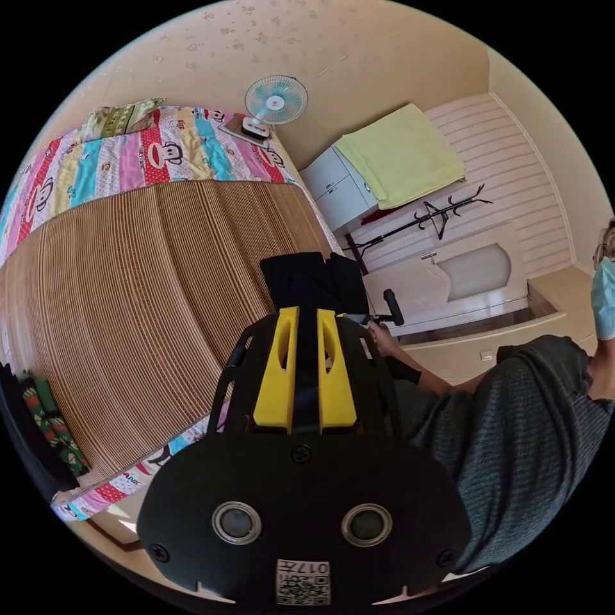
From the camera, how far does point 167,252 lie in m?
0.478

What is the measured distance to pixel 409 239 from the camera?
196.9 centimetres

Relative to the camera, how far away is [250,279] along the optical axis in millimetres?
680

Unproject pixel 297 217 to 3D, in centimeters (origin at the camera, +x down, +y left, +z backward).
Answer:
(-54.5, 8.2, -94.5)

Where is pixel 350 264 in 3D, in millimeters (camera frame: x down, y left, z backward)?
(-263, -214, -955)

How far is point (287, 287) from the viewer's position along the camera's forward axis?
2.374ft

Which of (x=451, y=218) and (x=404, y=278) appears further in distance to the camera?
(x=404, y=278)

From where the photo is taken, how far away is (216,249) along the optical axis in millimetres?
607

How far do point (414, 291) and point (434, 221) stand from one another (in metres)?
0.988

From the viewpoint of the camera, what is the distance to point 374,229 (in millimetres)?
2133

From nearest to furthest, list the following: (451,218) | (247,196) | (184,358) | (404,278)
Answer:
(184,358) < (247,196) < (451,218) < (404,278)

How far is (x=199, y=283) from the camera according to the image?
54.5 centimetres

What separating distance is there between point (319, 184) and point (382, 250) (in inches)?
47.05

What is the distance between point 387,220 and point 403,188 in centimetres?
52.3

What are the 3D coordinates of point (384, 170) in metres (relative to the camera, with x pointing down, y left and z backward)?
(-1.516, -0.775, -1.462)

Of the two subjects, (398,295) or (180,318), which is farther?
(398,295)

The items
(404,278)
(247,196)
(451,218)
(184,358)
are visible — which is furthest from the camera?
(404,278)

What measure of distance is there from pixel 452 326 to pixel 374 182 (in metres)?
2.265

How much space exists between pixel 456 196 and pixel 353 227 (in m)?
1.359

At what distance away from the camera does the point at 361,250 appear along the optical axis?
2381mm

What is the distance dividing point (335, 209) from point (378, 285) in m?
1.255

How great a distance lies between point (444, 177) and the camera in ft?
3.970

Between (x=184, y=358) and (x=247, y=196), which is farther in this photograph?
(x=247, y=196)
